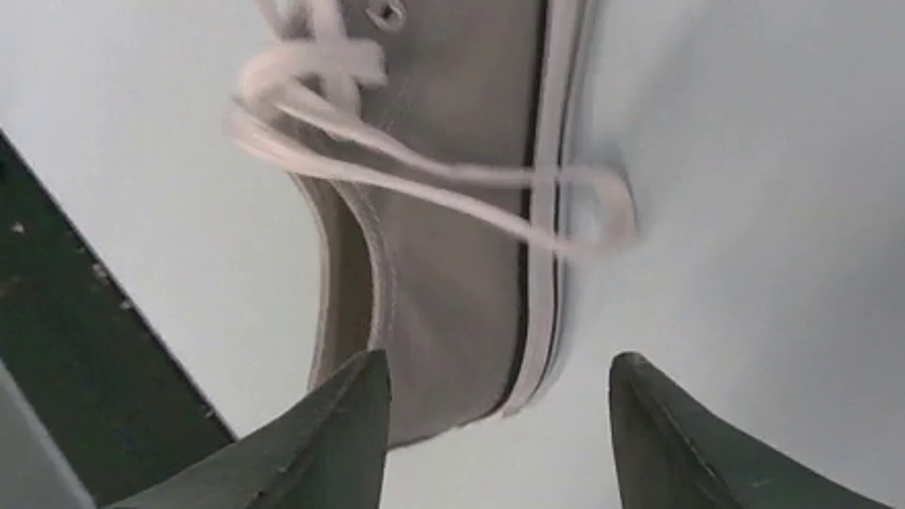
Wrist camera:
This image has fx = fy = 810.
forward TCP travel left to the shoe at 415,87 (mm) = 112
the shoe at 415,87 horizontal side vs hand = left
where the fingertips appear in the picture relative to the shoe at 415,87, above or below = below
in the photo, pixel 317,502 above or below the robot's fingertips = below
